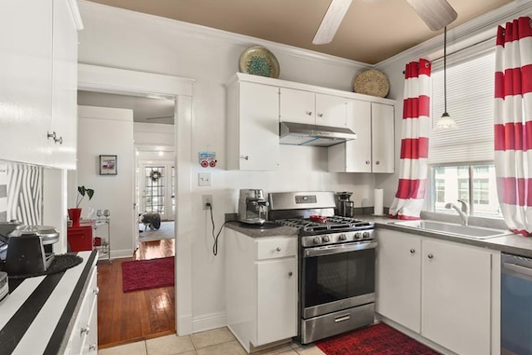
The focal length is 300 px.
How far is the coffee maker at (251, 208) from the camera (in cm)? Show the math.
Edge pixels: (253, 188), (253, 224)
Real size ~ 30.6 cm
Size in the image = 224 - 188 = 36 px
Depth = focal length * real size / size in the image = 300 * 30.6 / 36 = 255.0 cm
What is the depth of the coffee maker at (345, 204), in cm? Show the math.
Edge pixels: (344, 191), (344, 217)
Real size ~ 27.3 cm
Size in the image = 217 - 191 = 26 px
Depth = focal length * real size / size in the image = 300 * 27.3 / 26 = 315.0 cm
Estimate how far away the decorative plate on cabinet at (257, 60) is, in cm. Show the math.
Edge pixels: (238, 65), (279, 65)
Real size ~ 37.7 cm
Size in the image = 279 - 238 = 41 px
Depth = focal length * real size / size in the image = 300 * 37.7 / 41 = 275.9 cm
